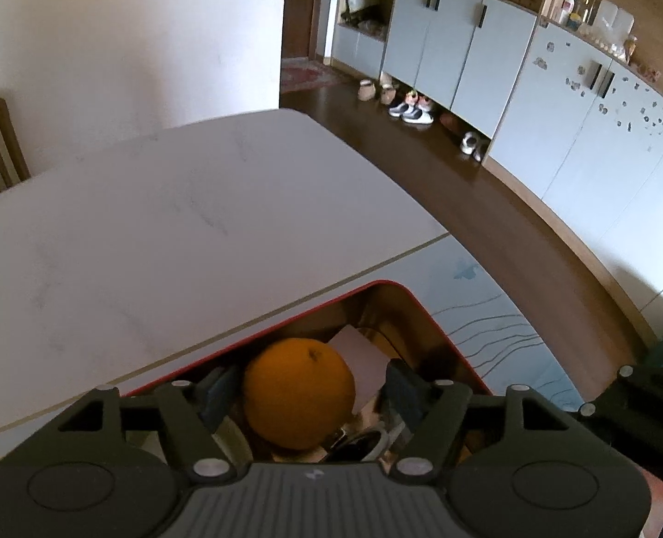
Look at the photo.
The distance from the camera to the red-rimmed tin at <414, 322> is 17.9 centimetres.
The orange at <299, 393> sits 12.0 centimetres from the camera.
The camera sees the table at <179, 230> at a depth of 26.9 centimetres.
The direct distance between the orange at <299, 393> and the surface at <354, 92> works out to 252.1 centimetres.
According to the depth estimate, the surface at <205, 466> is 5.8 centimetres from the camera.
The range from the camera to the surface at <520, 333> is 24.8 centimetres.
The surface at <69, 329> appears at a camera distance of 19.8 centimetres.
